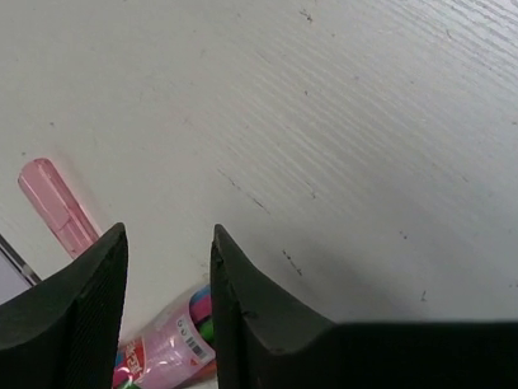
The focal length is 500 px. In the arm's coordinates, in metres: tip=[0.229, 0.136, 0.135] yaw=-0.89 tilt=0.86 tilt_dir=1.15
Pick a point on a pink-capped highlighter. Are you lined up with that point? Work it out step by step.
Pink-capped highlighter: pixel (41, 182)
Spot straight below the gripper: (291, 182)
Offset right in the picture: about -0.165 m
Offset up in the picture: about -0.012 m
Picture right, in the arm's axes = (cos(yaw), sin(yaw)) = (cos(-0.89), sin(-0.89)) = (0.629, -0.777)
Picture up, in the arm's axes = (-sin(yaw), cos(yaw)) = (0.777, 0.629)
Move = offset right * picture right + offset up * picture up = -0.165 * (0.629, -0.777) + (-0.012) * (0.777, 0.629) = (-0.113, 0.121) m
Target = tip + move = (0.229, 0.136) + (-0.113, 0.121) = (0.116, 0.257) m
Length of the move = sqrt((-0.113)^2 + 0.121^2) = 0.166 m
Lined up (within 0.02 m)? 0.166 >= 0.02, so no
